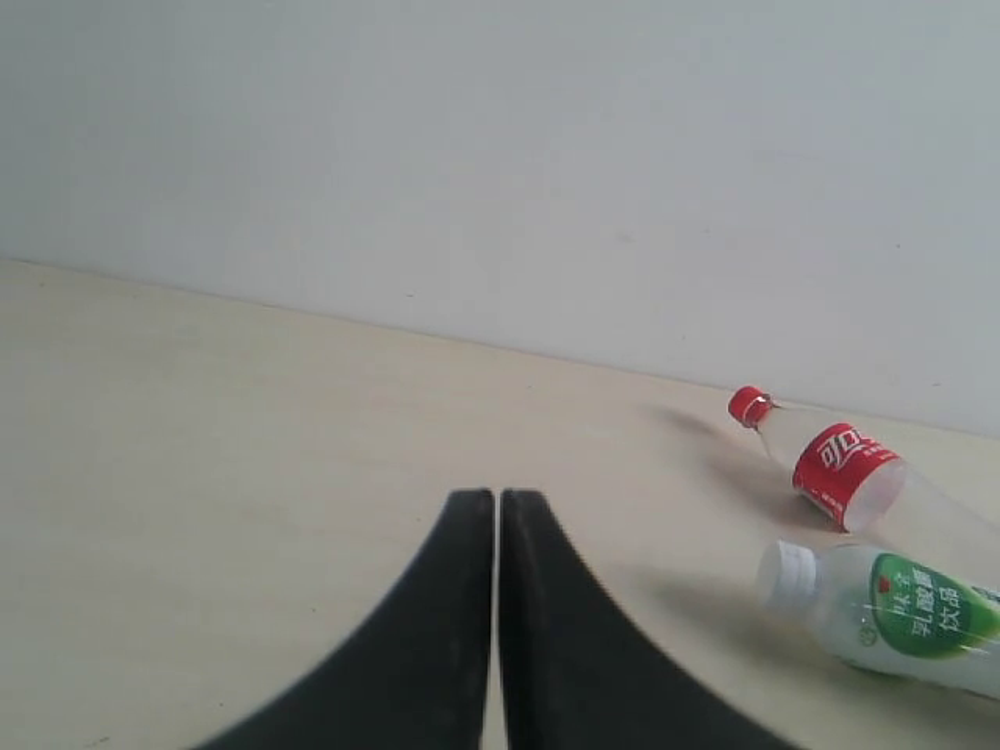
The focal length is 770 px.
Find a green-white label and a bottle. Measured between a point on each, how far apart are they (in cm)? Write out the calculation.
Green-white label: pixel (932, 616), depth ≈ 37.6 cm
Bottle: pixel (877, 608), depth ≈ 38.0 cm
Difference across the image ≈ 2.5 cm
Depth difference = 38.0 - 37.6 = 0.4 cm
Distance = sqrt(difference across the image^2 + depth difference^2) = sqrt(2.5^2 + 0.4^2) = 2.5 cm
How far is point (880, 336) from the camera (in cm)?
71.1
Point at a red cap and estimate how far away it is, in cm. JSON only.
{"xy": [752, 405], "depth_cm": 61.5}
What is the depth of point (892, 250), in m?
0.672
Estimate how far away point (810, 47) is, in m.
0.591
